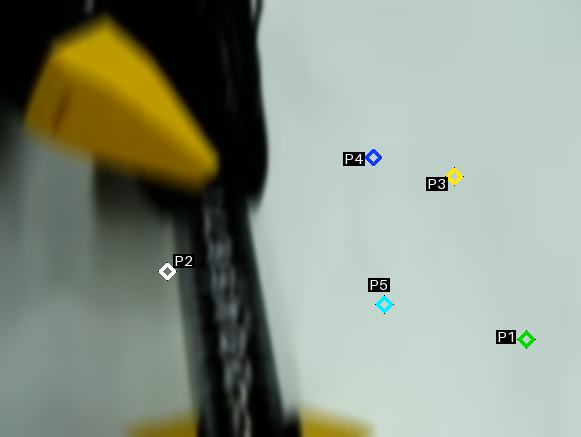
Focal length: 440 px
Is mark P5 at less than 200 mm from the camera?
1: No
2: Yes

2

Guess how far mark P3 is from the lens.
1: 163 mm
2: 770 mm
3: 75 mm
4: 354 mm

1

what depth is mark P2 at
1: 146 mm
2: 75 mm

1

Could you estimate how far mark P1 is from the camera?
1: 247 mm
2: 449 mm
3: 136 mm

3

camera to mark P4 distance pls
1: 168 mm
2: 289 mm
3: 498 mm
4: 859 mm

1

